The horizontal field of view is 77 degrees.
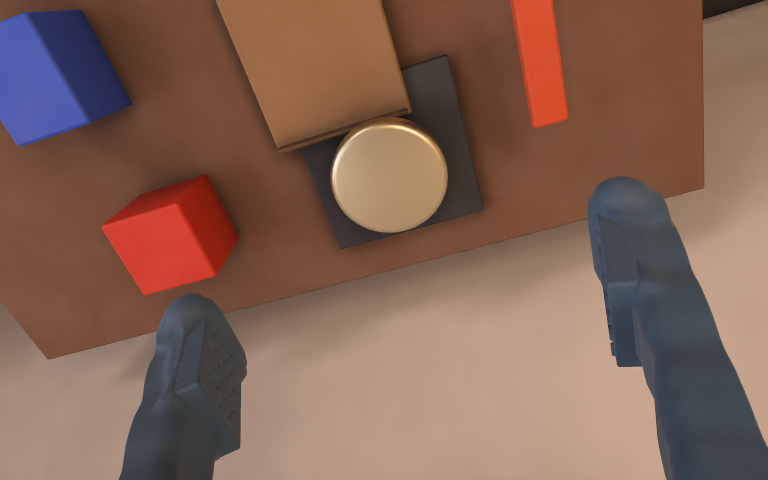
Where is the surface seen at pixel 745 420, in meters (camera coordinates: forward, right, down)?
(0.062, 0.046, 0.023)

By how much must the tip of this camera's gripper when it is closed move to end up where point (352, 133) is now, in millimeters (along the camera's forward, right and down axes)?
(123, -22, -68)

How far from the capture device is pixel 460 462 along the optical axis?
252mm

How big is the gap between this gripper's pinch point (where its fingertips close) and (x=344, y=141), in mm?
143

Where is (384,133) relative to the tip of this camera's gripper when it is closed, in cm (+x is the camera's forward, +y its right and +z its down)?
(12.0, -0.5, -6.8)

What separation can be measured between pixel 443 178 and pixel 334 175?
0.06m

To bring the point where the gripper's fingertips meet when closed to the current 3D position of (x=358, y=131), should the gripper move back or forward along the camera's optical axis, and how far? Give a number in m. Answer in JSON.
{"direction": "forward", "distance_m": 0.122}

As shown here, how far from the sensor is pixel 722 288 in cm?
30.2

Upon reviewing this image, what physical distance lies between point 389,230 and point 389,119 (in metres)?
0.06

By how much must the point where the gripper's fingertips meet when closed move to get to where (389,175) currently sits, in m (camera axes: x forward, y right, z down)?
(0.131, -0.002, -0.047)

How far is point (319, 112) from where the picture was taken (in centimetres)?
28.2

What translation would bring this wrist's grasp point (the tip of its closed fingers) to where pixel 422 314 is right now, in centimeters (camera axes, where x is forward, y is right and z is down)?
(23.8, 2.5, 4.6)

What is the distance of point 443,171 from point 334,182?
0.06 metres

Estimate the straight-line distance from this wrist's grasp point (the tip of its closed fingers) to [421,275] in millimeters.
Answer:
290

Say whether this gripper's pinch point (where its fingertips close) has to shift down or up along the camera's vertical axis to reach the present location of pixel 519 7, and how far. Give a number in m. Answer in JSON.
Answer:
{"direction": "up", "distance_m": 0.119}

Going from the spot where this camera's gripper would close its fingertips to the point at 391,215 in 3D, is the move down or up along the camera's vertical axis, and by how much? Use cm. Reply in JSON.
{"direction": "up", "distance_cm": 2.5}

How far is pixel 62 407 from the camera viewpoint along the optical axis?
0.41 meters

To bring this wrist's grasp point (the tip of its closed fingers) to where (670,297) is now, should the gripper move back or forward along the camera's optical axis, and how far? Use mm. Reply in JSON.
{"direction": "back", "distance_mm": 51}

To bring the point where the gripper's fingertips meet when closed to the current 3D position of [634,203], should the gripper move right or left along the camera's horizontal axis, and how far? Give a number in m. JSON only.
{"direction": "right", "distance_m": 0.051}

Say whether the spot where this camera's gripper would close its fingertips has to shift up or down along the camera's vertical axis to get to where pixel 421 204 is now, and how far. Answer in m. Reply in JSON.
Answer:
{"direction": "up", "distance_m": 0.031}
